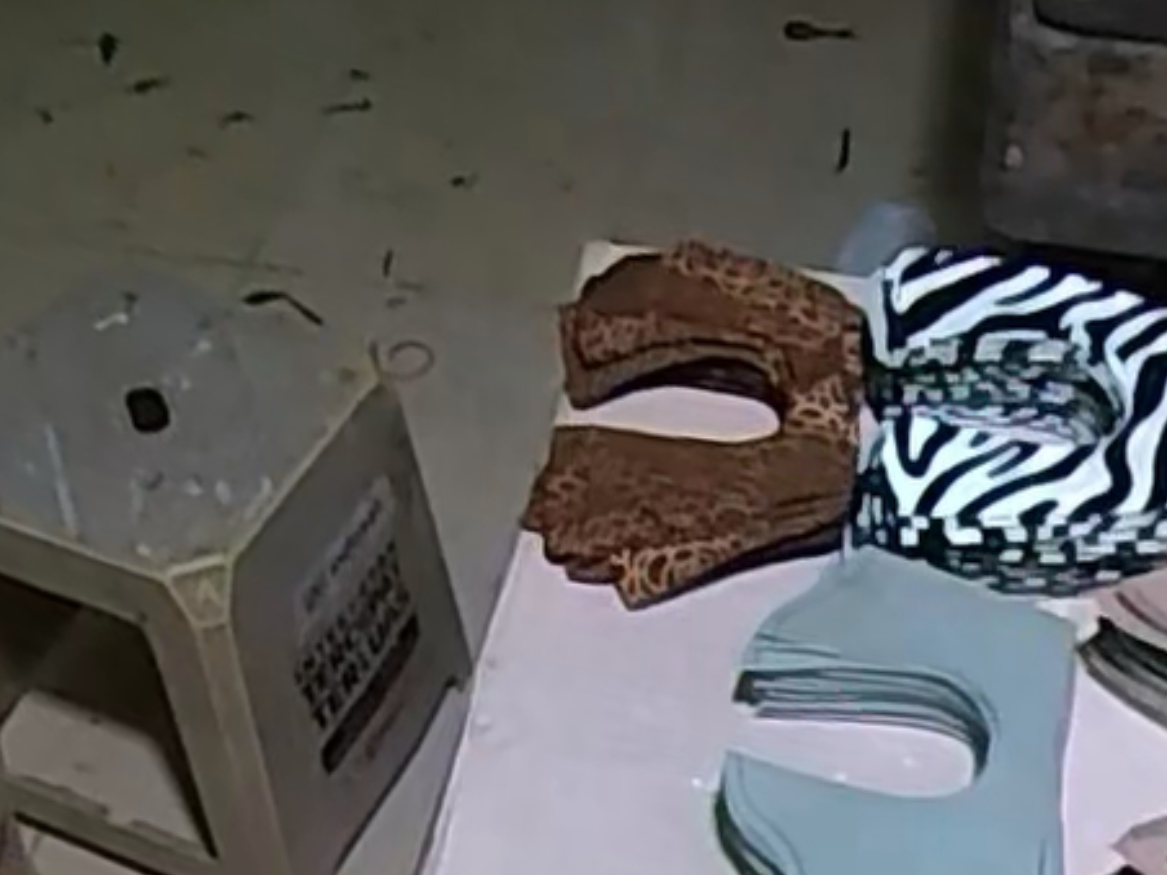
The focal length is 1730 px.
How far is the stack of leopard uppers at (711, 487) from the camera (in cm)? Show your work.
Opposite edges: (681, 243), (681, 594)
Physical span ≈ 15.6 cm
Apparent span = 594 - 243 = 351 px
Distance = focal length · physical span / apparent span = 1730 · 15.6 / 351 = 76.9 cm
